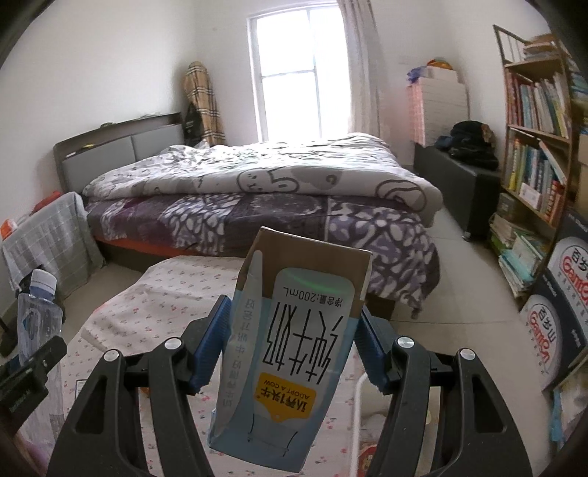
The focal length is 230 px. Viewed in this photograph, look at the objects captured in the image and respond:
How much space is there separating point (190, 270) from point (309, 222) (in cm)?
31.7

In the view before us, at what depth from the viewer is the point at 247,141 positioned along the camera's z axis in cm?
255.0

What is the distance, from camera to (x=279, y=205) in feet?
1.985

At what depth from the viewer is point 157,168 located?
1.485m

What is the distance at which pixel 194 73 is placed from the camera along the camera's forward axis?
189.2cm

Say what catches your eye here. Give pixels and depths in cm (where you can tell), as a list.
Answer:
- small milk carton (290, 352): 8.2 cm
- bed (257, 198): 66.4 cm
- window (294, 70)
- full bookshelf (533, 158)

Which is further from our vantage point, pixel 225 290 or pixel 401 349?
pixel 225 290

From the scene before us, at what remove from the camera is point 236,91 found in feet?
7.334

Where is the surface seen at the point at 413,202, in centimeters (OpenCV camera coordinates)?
(33.0, -10.8, 53.5)

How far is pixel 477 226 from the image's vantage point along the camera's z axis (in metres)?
0.889

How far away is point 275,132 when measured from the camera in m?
2.480

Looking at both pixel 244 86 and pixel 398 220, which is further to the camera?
pixel 244 86

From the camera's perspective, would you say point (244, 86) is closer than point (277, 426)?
No

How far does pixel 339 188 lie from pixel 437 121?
63.37 inches

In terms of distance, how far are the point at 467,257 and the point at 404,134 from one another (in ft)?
5.421

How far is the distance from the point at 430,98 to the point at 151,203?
2079 millimetres

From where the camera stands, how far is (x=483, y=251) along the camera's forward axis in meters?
0.864

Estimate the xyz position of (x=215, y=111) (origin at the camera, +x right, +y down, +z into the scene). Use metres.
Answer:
(-0.906, -1.626, 2.347)
